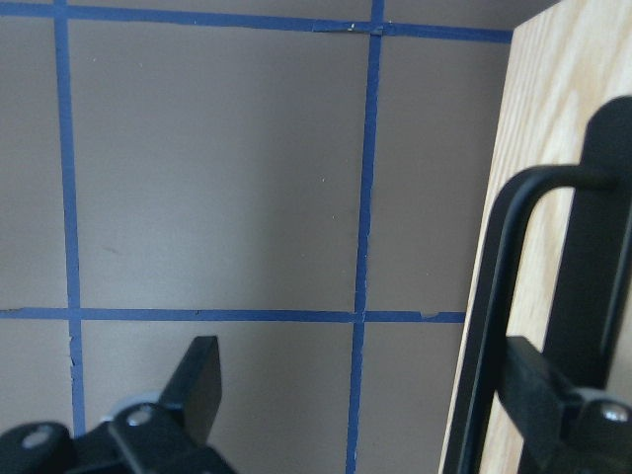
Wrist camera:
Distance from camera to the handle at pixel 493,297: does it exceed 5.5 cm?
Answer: yep
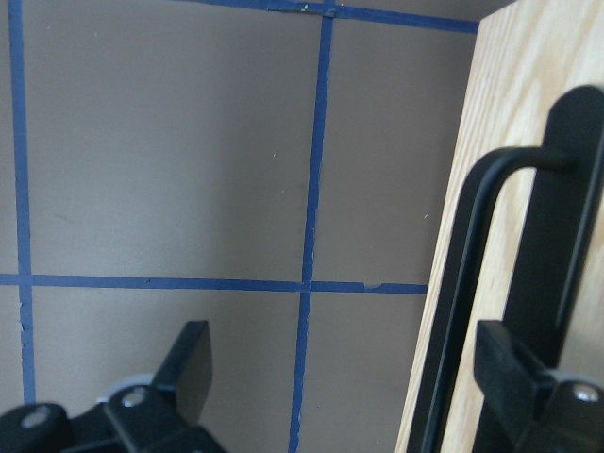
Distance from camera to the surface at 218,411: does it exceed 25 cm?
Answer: yep
